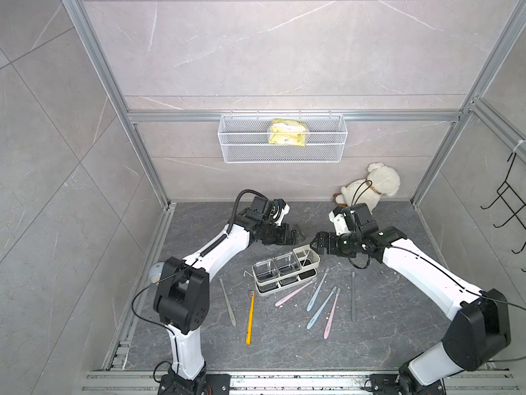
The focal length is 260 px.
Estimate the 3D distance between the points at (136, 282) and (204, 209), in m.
0.404
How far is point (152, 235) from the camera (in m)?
1.177
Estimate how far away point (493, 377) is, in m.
0.788
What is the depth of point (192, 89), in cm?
87.8
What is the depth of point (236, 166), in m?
1.123
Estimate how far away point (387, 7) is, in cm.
71.8
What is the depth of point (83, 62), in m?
0.754
